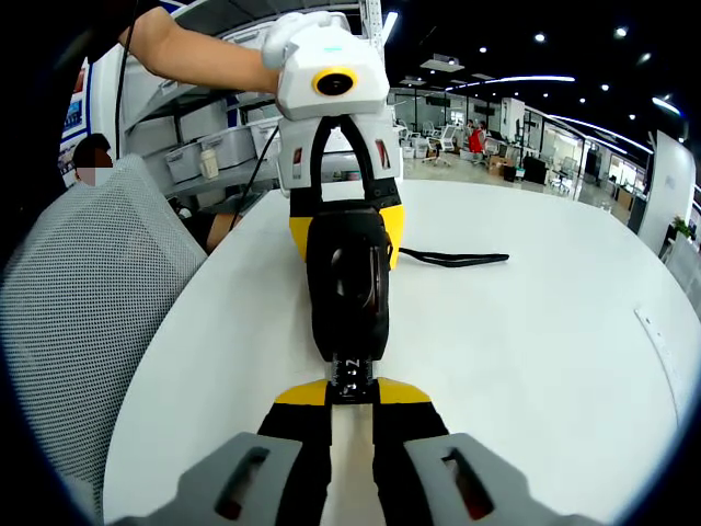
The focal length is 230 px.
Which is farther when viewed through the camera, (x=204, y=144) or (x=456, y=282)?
(x=204, y=144)

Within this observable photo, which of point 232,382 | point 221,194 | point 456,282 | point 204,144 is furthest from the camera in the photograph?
point 221,194

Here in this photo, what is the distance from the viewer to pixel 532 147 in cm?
345.6

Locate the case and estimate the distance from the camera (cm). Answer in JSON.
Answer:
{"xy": [348, 285], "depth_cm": 11.4}

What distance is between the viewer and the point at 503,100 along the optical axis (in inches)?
143.16

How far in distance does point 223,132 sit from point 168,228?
1143mm

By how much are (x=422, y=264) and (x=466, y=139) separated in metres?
5.262

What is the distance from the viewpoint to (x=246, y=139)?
1.106 meters

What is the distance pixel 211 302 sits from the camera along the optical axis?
0.197 metres

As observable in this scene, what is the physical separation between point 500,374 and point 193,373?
22.4 cm

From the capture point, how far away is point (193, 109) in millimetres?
1007

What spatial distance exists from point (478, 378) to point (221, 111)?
271.0cm

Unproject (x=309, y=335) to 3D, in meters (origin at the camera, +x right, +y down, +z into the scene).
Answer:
(-0.034, 0.048, 0.166)

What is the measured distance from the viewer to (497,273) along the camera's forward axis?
21.1 centimetres

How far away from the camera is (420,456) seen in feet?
0.153

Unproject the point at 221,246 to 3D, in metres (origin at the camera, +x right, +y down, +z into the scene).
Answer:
(-0.189, -0.036, 0.288)

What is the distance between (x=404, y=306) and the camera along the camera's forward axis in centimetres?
18.5

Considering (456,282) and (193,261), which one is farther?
(193,261)
